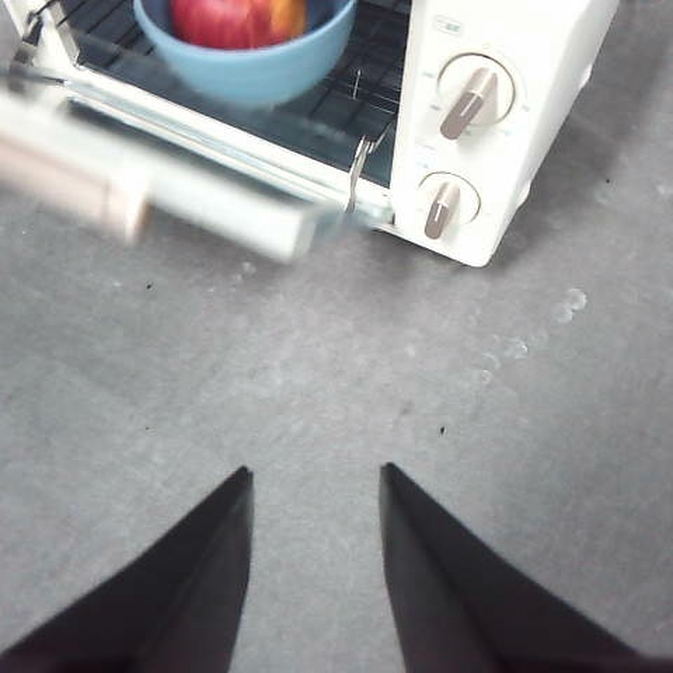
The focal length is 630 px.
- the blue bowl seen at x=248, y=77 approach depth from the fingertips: 25.9 cm
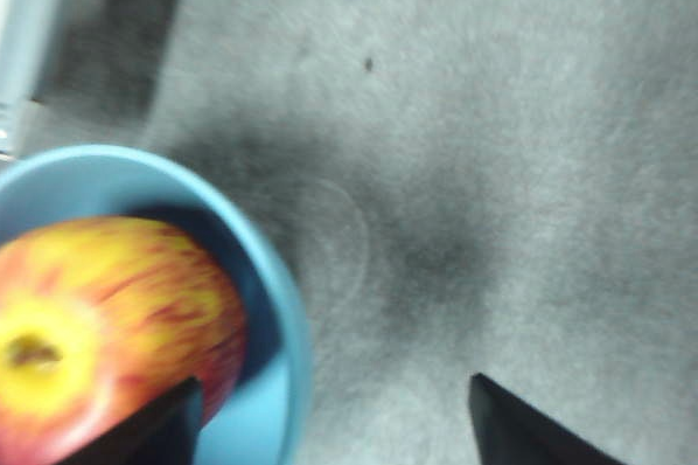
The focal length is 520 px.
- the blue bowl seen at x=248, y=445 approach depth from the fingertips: 2.5 cm
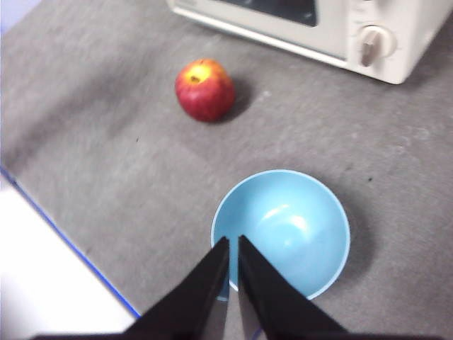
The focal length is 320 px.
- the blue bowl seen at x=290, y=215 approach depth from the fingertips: 18.5 cm
